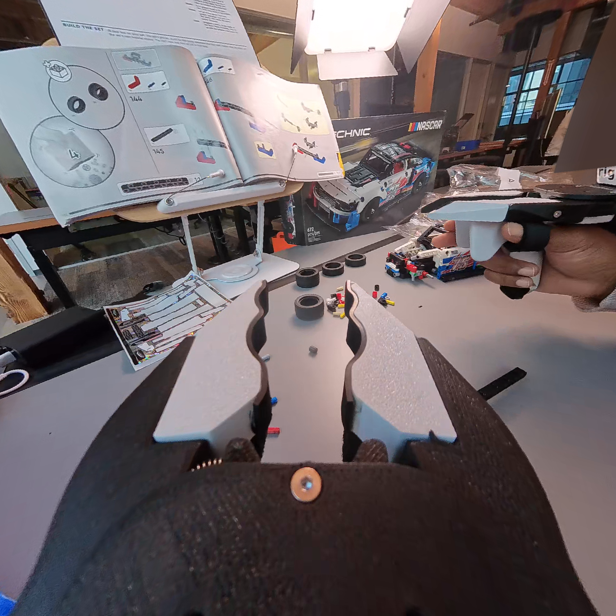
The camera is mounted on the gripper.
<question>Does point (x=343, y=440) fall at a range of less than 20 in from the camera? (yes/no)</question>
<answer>Yes.</answer>
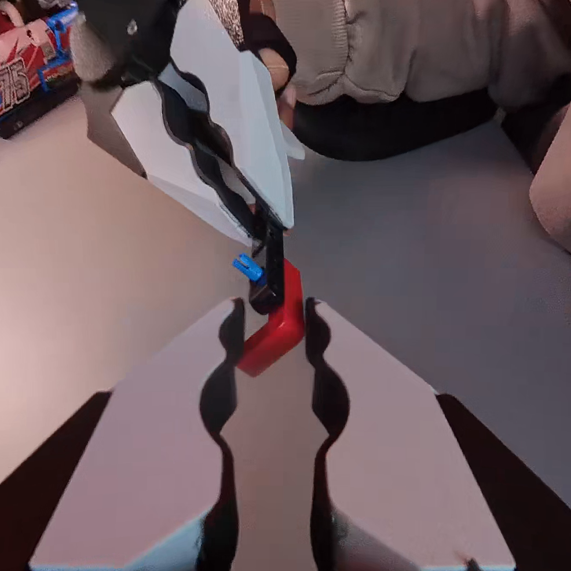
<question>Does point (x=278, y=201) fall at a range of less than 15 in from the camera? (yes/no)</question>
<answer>Yes.</answer>
